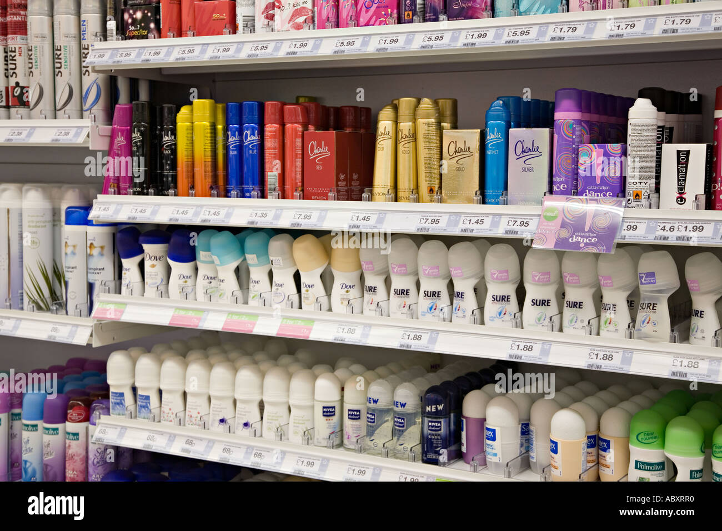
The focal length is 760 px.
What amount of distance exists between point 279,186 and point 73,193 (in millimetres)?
739

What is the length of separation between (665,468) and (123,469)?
155cm

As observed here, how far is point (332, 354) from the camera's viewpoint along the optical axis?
2557mm

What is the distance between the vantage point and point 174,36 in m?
2.12

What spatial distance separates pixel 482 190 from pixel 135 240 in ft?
3.48

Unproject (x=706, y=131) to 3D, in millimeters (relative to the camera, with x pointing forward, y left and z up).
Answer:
(1943, -883, 343)

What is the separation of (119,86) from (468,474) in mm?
1522

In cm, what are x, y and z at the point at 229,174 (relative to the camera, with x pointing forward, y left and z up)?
(211, 37, 25)

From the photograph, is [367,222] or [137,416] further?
[137,416]

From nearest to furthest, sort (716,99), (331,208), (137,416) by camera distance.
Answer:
1. (716,99)
2. (331,208)
3. (137,416)

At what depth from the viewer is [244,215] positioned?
2.02 metres

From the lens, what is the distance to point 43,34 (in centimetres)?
231

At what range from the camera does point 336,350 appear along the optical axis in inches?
100

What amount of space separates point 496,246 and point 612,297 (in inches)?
11.6

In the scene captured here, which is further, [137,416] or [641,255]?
[137,416]

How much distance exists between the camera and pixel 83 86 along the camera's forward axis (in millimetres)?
2316

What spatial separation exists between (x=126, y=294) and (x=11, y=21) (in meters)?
0.94

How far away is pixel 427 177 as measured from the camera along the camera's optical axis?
1.86m

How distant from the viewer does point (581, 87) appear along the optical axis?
2090 mm

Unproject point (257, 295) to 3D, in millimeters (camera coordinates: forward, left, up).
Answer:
(2115, 288, -83)

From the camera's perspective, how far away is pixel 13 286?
2.41 metres

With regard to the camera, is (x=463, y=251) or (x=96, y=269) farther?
(x=96, y=269)

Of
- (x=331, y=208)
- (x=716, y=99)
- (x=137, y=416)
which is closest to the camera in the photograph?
(x=716, y=99)
